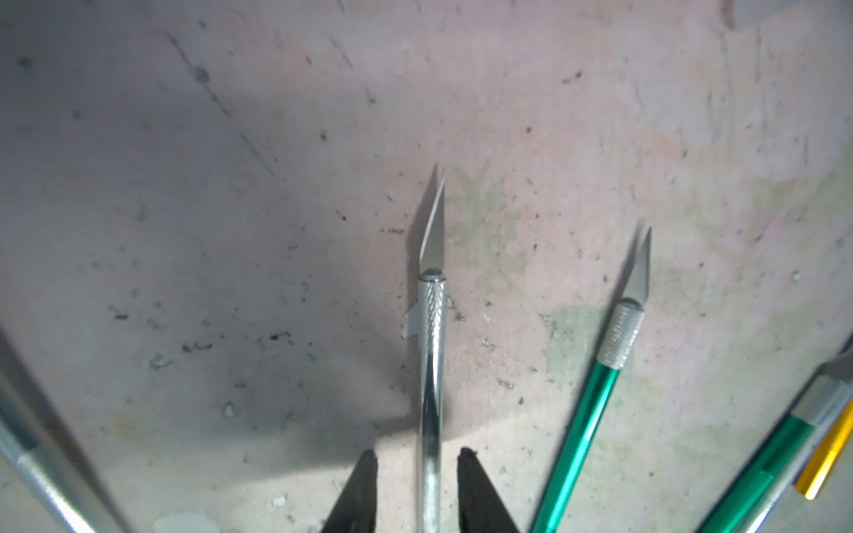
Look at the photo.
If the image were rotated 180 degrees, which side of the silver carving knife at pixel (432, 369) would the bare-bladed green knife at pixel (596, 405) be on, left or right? left
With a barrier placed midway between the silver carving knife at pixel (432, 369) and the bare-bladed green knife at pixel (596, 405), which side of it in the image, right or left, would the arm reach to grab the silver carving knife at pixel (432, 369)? left
